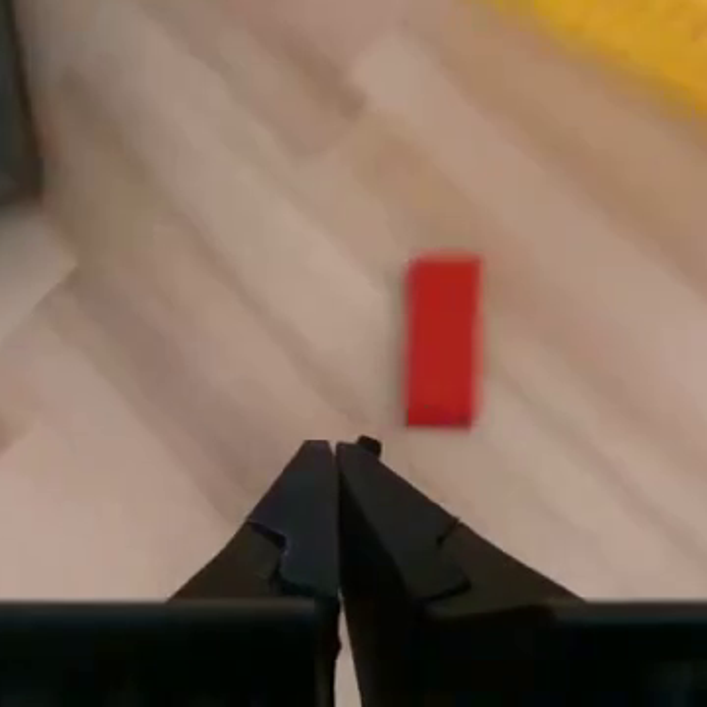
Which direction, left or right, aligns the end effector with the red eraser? Right
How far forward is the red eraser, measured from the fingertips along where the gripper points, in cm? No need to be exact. Approximately 7 cm
